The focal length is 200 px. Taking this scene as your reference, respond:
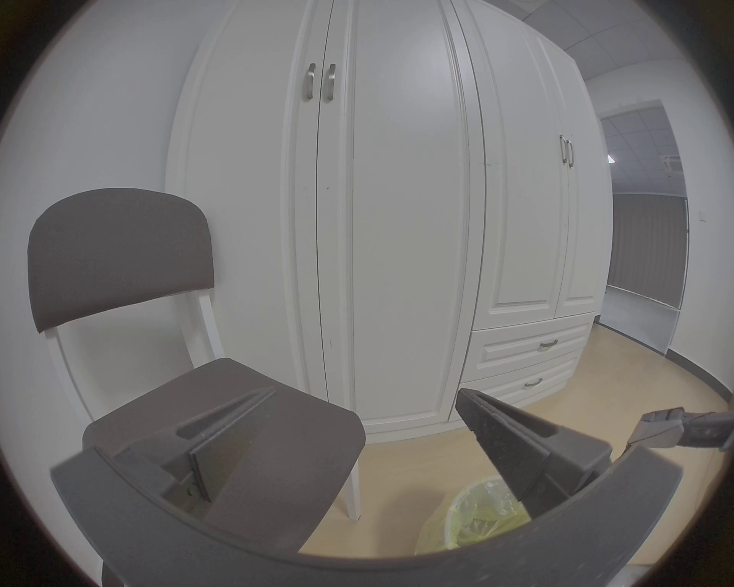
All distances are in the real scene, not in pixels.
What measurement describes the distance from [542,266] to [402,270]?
0.469m

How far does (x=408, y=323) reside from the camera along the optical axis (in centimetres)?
47.6

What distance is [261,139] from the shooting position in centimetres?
32.5

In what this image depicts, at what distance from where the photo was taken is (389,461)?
0.537 m

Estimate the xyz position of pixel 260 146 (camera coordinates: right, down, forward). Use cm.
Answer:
(-22.7, -31.6, 33.0)

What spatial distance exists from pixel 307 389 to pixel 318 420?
284 mm

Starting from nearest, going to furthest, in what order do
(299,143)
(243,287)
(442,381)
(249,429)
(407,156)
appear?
(249,429)
(299,143)
(407,156)
(243,287)
(442,381)

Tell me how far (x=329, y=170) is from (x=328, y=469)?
49.1cm

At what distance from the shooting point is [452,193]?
40.4 centimetres

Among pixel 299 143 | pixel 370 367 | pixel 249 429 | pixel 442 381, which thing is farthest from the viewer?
pixel 442 381

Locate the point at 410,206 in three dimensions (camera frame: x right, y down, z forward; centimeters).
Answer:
(9.6, -19.0, 40.3)

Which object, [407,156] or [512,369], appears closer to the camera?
[407,156]

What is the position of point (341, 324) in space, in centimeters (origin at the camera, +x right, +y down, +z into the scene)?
(-5.8, 7.0, 45.6)

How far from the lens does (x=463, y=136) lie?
14.47 inches

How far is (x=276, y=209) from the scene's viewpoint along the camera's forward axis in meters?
0.372

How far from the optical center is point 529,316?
0.527m

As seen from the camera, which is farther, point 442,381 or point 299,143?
point 442,381

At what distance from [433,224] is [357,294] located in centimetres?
23.3

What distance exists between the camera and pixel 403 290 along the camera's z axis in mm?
452

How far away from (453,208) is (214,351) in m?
0.638

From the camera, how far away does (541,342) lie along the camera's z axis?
22.19 inches

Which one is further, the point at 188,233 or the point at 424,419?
the point at 424,419

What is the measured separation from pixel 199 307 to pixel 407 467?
74.9 centimetres
